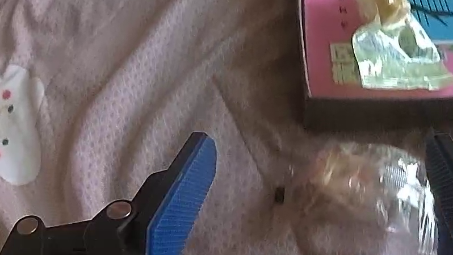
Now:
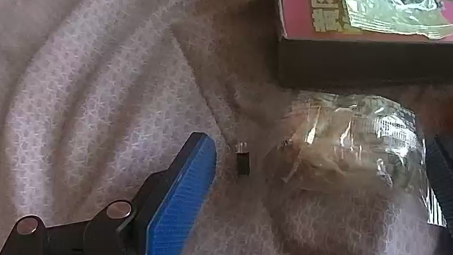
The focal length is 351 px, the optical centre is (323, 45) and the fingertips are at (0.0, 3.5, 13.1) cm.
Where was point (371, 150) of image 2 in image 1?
[373, 191]
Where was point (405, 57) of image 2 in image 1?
[408, 107]
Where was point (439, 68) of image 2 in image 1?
[438, 114]
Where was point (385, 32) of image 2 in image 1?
[391, 88]
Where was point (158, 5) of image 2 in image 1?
[201, 59]
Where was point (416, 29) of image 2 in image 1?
[419, 82]
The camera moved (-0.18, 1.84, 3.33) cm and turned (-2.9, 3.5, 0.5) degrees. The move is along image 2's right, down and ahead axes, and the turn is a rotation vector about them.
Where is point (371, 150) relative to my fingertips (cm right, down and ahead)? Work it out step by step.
Same point in image 1: (373, 191)
Lens distortion: too large to triangulate
Estimated depth ≈ 10.4 cm
Right of the camera = (x - centre x) · depth / focal length = (371 - 323) · 10.4 / 351 = 1.4 cm
Down from the camera = (y - centre y) · depth / focal length = (150 - 45) · 10.4 / 351 = 3.1 cm
Offset = (right, down, depth) - fingertips = (1.4, 3.1, 10.4) - (0.0, 3.5, 13.1) = (1.4, -0.4, -2.7) cm
Between the fingers? maybe
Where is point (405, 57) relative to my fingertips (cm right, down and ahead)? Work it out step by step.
Same point in image 1: (408, 107)
Lens distortion: too large to triangulate
Estimated depth ≈ 14.4 cm
Right of the camera = (x - centre x) · depth / focal length = (405 - 323) · 14.4 / 351 = 3.4 cm
Down from the camera = (y - centre y) · depth / focal length = (57 - 45) · 14.4 / 351 = 0.5 cm
Offset = (right, down, depth) - fingertips = (3.4, 0.5, 14.4) - (0.0, 3.5, 13.1) = (3.4, -3.0, 1.3) cm
Between the fingers? no
